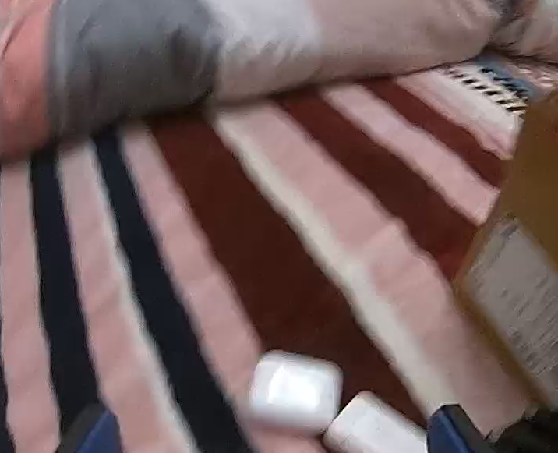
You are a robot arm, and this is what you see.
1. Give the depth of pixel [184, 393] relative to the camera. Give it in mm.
Approx. 272mm
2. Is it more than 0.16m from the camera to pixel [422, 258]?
Yes
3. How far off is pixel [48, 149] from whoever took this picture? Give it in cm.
Approx. 49.4cm
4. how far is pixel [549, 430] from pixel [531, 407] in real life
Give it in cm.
Approx. 6.6cm
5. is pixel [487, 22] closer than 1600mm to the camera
Yes
